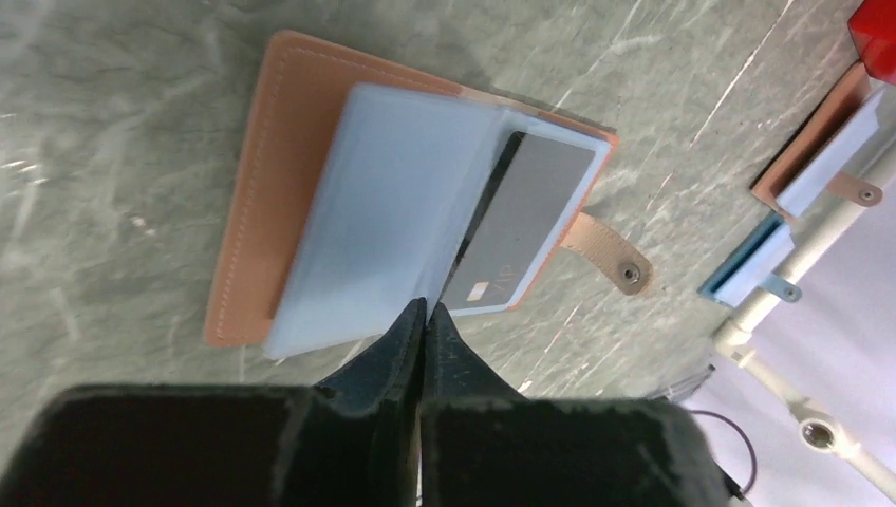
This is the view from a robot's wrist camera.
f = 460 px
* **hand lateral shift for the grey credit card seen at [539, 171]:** Right 0.043 metres
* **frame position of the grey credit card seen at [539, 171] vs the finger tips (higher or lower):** Higher
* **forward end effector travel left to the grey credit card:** 0.062 metres
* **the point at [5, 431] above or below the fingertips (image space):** Below
